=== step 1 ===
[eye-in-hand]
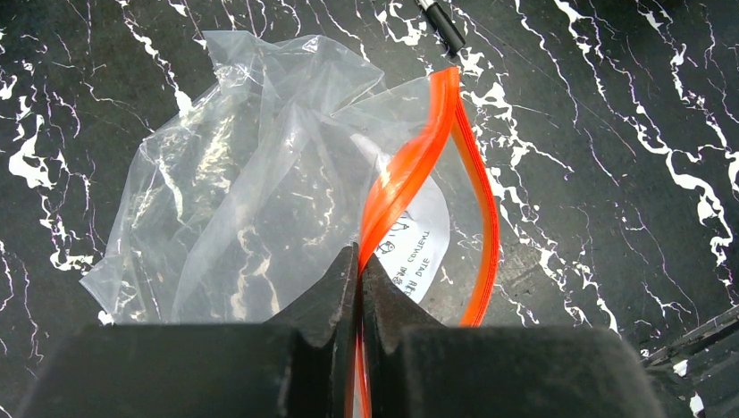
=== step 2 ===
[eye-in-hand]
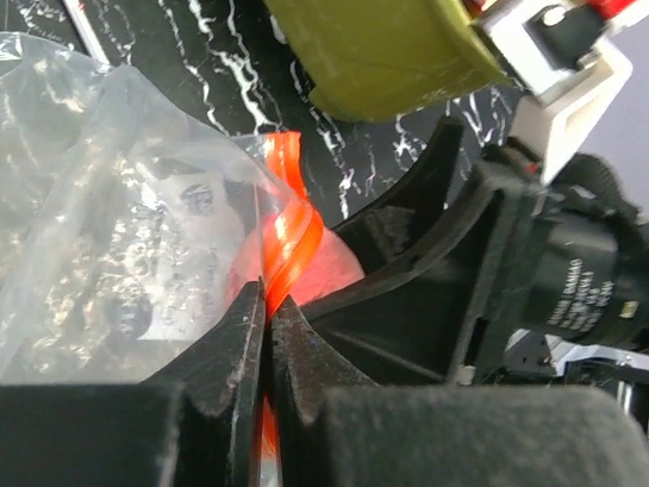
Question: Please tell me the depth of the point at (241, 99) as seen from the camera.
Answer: 39.3 cm.

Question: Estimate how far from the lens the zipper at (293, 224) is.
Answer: 13.0 cm.

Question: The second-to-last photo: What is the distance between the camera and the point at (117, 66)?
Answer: 30.0 cm.

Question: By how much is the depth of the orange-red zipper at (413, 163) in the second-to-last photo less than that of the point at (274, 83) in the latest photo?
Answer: 27.7 cm.

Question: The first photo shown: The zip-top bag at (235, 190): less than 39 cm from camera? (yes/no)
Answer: Yes.

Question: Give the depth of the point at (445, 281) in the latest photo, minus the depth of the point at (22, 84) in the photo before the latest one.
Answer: -11.2 cm.

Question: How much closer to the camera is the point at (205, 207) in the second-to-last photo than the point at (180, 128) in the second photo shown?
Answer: 4.7 cm.

